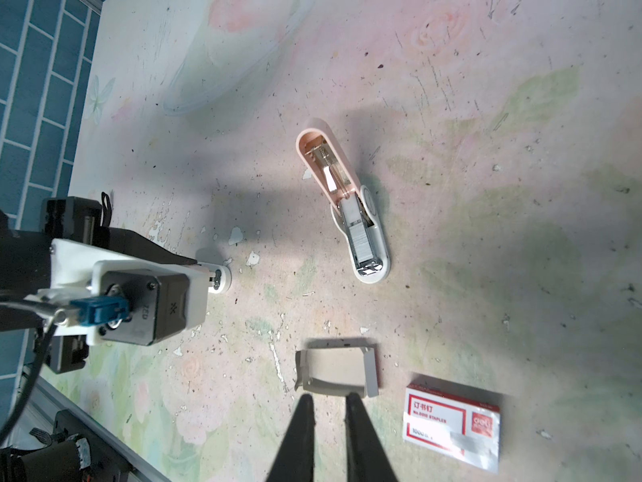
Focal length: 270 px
Operator: 2 centimetres of clearance, enough for the red-and-white box?
Robot: no
Operator: Where along the depth axis is the red-and-white box, counting from the camera? Roughly is fine. Write numbers in words.
Robot: sixteen centimetres
